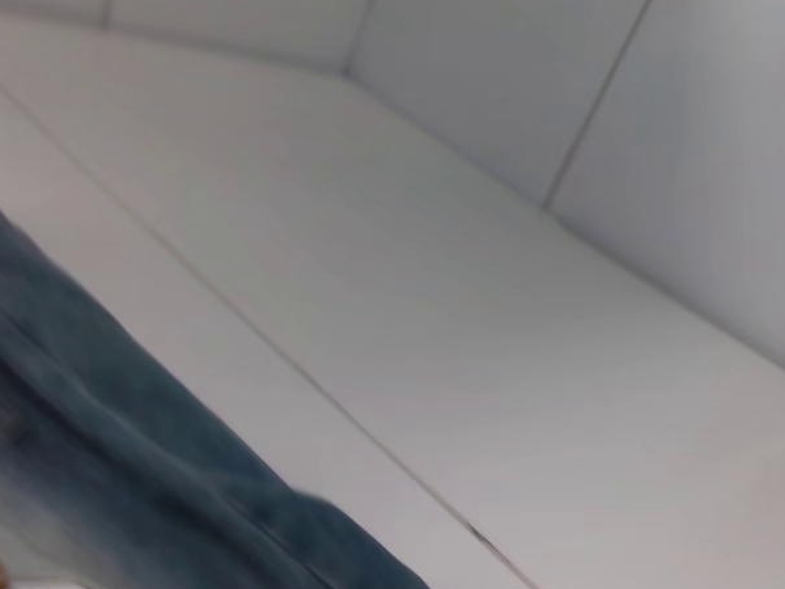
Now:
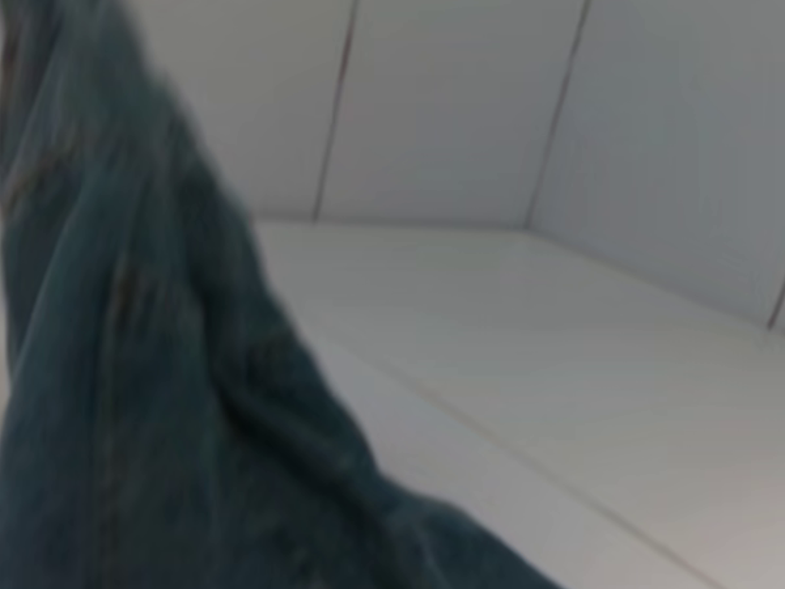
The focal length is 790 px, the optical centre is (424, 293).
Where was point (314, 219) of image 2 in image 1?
[103, 25]
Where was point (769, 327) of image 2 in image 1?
[545, 209]
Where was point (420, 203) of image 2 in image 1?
[229, 30]
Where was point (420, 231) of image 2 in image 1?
[229, 60]
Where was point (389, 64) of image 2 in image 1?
out of view
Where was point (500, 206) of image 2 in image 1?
[318, 47]
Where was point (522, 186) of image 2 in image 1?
[344, 30]
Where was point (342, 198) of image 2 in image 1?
[139, 10]
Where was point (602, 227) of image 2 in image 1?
[415, 86]
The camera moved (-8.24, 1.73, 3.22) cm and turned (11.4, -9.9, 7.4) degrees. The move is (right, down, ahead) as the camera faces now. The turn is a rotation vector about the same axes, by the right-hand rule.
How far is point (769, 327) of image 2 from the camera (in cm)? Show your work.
Match in image 1: (545, 209)
Lens distortion: small
With the camera's turn undone = (545, 209) rotated by (-11.4, 9.9, -7.4) degrees = (687, 342)
Parallax in x = 687 − 769 = -82 px
Pixels from centre = 687 − 424 = 263 px
Depth = (focal length × move right − pixels from centre × move ahead) ÷ parallax = (790 × (-8.24) − 263 × 3.22) ÷ (-82) = (-6509.6 − 846.86) ÷ (-82) = -7356.46 ÷ (-82) = 89.7 cm
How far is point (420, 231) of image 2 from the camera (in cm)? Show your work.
Match in image 1: (229, 60)
Lens distortion: small
With the camera's turn undone = (229, 60) rotated by (-11.4, 9.9, -7.4) degrees = (357, 244)
Parallax in x = 357 − 420 = -63 px
Pixels from centre = 357 − 424 = -67 px
Depth = (focal length × move right − pixels from centre × move ahead) ÷ parallax = (790 × (-8.24) − (-67) × 3.22) ÷ (-63) = (-6509.6 − (-215.74)) ÷ (-63) = -6293.86 ÷ (-63) = 99.9 cm
